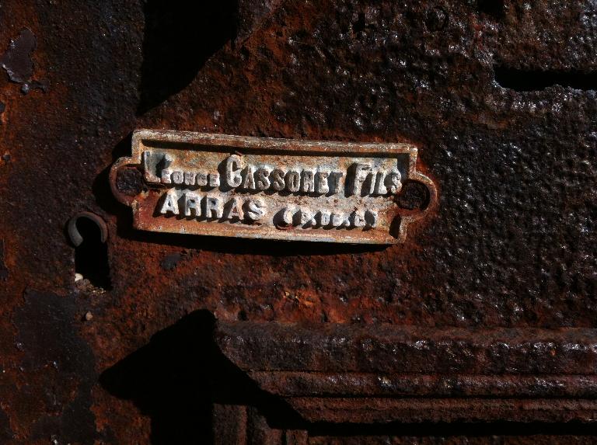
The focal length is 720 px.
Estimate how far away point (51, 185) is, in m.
0.258
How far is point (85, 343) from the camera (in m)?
0.269
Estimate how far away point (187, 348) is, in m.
0.267
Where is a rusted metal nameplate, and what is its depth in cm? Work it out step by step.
Location: (271, 188)
Endpoints: (110, 179), (434, 195)
Size in pixels = √((434 - 110)² + (195 - 179)²) = 324 px
True size ≈ 11.5 cm
Depth = focal length · true size / size in pixels = 720 · 11.5 / 324 = 25.6 cm
